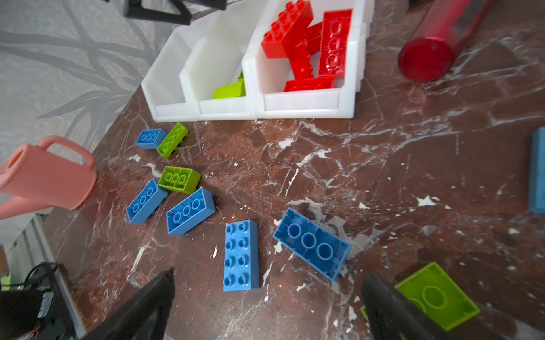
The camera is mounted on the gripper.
> If you subtract the horizontal image position of the blue brick located at column 320, row 248 from that of the green lego located at column 178, row 132, measured from the left edge, is the result positive?
no
> To touch the green lego located at column 178, row 132, would the camera have to travel farther than the blue brick located at column 320, row 248 is from it?
yes
> If someone viewed this photo upside down, would the studs-up blue lego located at column 241, row 268 look lower than the green lego located at column 178, row 132 to them?
no
> If the robot must leave behind whichever item appears nearer the top of the photo, which of the studs-up blue lego located at column 241, row 268 or the green lego located at column 178, row 132 does it take?
the studs-up blue lego
> If a caption for this image read 'the green lego located at column 178, row 132 is on the left, the blue brick located at column 320, row 248 is on the right', would the caption contain an error?
no
